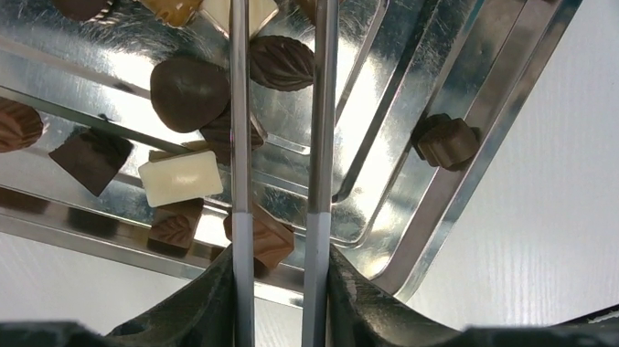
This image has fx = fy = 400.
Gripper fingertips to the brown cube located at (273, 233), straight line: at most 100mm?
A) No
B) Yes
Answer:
B
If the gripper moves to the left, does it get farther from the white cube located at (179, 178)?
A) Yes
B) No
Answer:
B
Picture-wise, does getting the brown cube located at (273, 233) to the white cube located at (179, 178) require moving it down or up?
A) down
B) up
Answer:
B
